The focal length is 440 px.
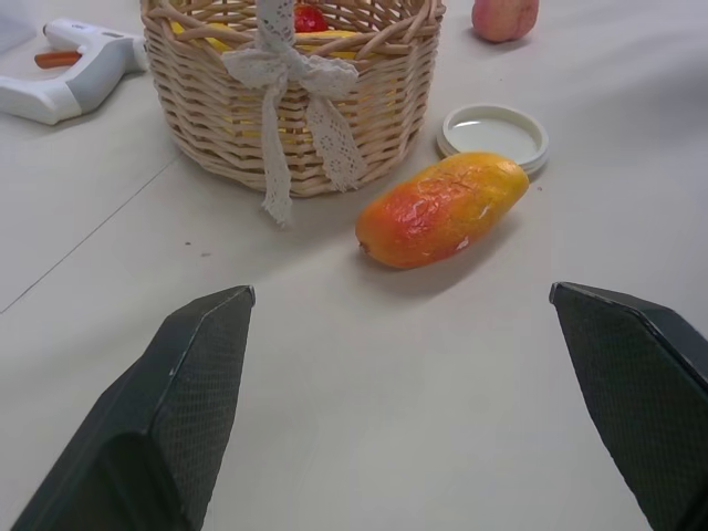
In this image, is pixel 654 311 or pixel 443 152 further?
pixel 443 152

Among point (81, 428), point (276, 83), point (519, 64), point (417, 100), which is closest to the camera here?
point (81, 428)

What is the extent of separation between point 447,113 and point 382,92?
139 millimetres

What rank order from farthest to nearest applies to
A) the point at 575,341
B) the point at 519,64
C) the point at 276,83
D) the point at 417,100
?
1. the point at 519,64
2. the point at 417,100
3. the point at 276,83
4. the point at 575,341

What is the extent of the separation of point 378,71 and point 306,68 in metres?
0.05

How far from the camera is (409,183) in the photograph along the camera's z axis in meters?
0.26

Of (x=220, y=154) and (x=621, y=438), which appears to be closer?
(x=621, y=438)

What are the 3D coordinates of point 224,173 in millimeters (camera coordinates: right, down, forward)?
(-90, -66, 301)

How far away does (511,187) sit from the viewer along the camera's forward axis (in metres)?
0.26

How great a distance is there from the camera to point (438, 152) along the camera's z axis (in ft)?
1.14

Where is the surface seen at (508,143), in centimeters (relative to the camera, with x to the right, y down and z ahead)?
(12.6, -10.1, 35.2)

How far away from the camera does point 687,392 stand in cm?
6.2

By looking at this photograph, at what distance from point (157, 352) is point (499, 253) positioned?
250 millimetres

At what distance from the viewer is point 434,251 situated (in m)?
0.25

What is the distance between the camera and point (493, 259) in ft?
0.92

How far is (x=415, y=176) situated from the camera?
260 millimetres

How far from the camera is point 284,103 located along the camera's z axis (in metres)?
0.24

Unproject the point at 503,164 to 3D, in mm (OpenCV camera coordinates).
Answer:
(92, -63, 265)

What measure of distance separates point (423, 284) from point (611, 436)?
187 millimetres

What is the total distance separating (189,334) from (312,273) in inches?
7.92

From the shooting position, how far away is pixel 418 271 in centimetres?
27.2

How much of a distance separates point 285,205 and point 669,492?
231mm

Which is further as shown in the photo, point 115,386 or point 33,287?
point 33,287
